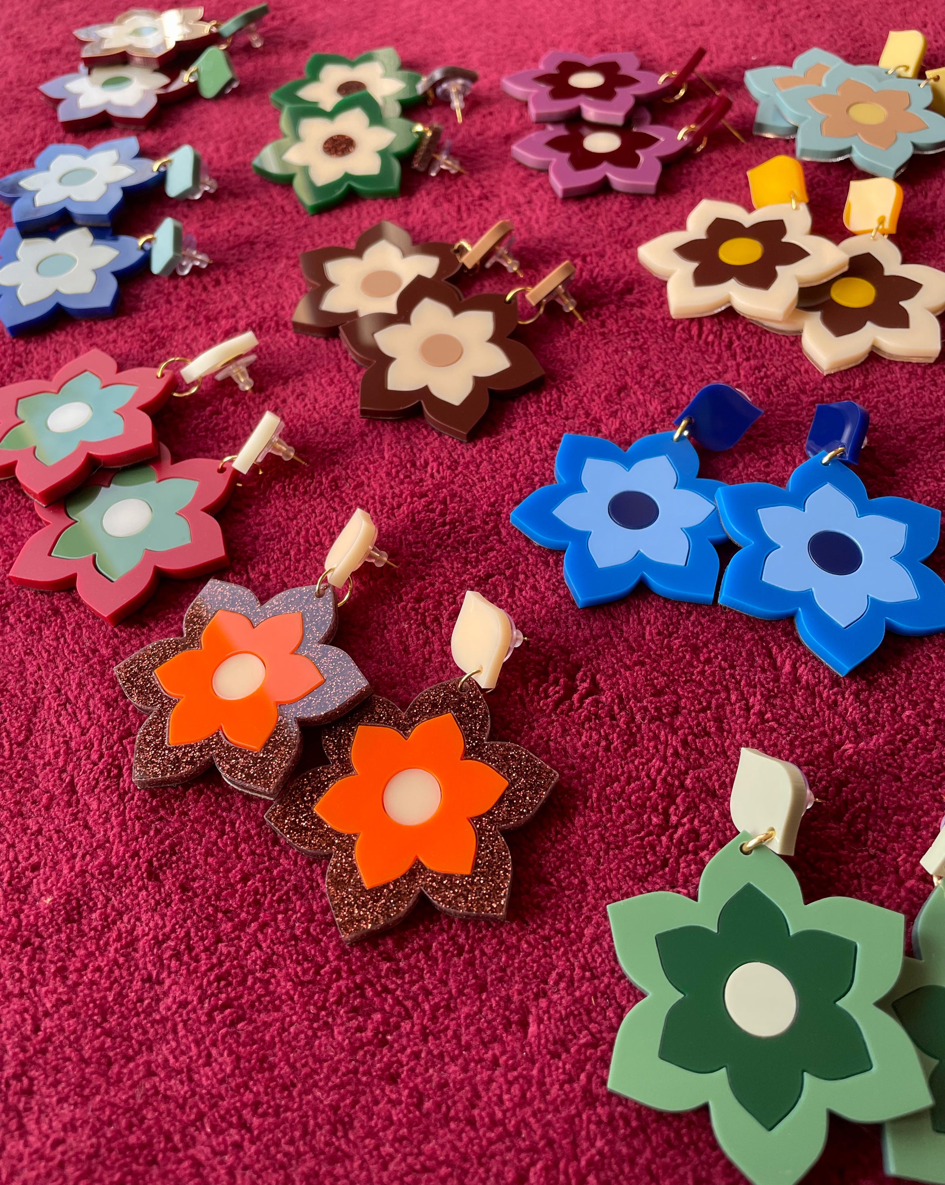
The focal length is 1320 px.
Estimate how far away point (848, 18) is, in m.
0.358
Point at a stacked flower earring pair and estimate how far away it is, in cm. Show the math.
Location: (428, 321)
Endpoints: (309, 288), (536, 359)
Span in the image = sqrt((536 - 309)^2 + (359 - 288)^2) = 238 px
Real span ≈ 5.0 cm
Distance from the camera = focal length * real span / span in the image = 1320 * 5.0 / 238 = 27.7 cm
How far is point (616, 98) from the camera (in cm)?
33.1
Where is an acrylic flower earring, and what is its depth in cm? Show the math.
Location: (419, 794)
Endpoints: (341, 934), (514, 628)
Span in the image = sqrt((514 - 341)^2 + (934 - 628)^2) = 352 px
Real span ≈ 5.6 cm
Distance from the camera = focal length * real span / span in the image = 1320 * 5.6 / 352 = 21.0 cm
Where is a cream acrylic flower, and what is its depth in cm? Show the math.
Location: (741, 260)
Endpoints: (644, 267), (843, 255)
Span in the image = sqrt((843 - 644)^2 + (267 - 255)^2) = 199 px
Real span ≈ 4.3 cm
Distance from the camera = focal length * real span / span in the image = 1320 * 4.3 / 199 = 28.5 cm
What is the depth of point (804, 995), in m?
0.191
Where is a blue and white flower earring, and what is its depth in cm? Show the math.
Location: (639, 506)
Endpoints: (564, 570), (758, 409)
Span in the image = sqrt((758 - 564)^2 + (570 - 409)^2) = 252 px
Real span ≈ 4.7 cm
Distance from the camera = focal length * real span / span in the image = 1320 * 4.7 / 252 = 24.6 cm
